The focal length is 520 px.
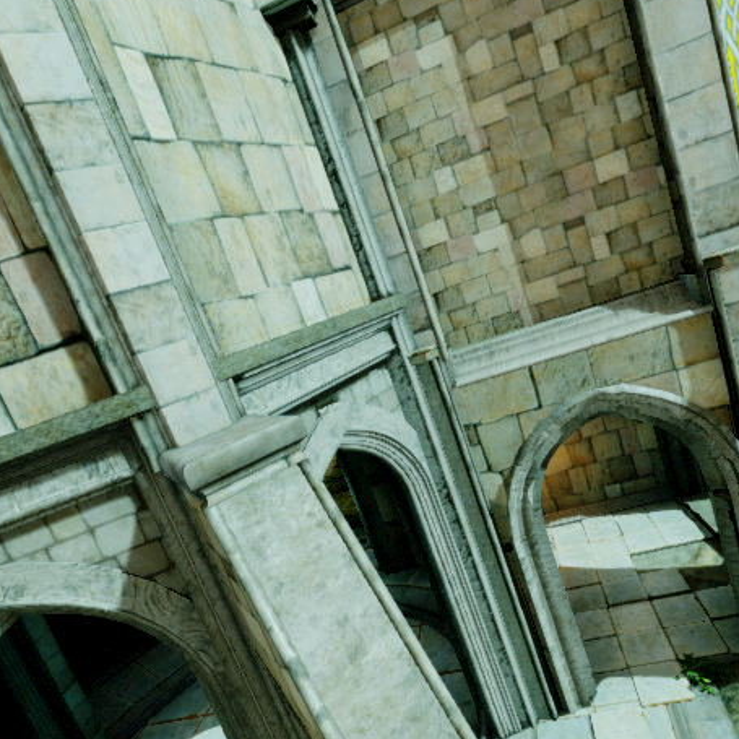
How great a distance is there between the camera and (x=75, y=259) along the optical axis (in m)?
4.22

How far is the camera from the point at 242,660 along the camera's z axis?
475 centimetres

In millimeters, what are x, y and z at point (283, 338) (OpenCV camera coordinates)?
(-846, -296, 5314)

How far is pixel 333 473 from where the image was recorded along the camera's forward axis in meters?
30.9

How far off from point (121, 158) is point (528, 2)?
551 cm

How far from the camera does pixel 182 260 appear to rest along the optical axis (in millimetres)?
5008

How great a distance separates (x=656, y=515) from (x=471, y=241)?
9.09 m

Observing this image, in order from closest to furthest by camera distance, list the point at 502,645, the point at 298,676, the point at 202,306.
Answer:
the point at 298,676 < the point at 202,306 < the point at 502,645

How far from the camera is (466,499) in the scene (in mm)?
7509

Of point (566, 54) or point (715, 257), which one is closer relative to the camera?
point (715, 257)

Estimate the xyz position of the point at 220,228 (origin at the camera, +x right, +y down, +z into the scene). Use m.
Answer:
(-1.48, -1.41, 5.42)

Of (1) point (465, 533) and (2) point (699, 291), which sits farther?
(1) point (465, 533)

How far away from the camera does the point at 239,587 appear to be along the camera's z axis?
13.1ft

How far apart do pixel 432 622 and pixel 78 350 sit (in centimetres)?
985

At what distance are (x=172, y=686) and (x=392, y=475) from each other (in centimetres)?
942

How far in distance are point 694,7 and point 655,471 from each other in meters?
10.4

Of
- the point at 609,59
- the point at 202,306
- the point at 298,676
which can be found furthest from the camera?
the point at 609,59

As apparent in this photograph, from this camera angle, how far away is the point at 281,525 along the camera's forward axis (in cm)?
362

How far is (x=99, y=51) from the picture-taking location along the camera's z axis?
15.8 ft

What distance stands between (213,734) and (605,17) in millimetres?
14109

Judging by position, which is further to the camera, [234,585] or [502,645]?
[502,645]

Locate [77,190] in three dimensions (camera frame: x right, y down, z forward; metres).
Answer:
(-2.18, -1.33, 4.12)

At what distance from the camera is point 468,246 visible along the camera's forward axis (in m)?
7.43
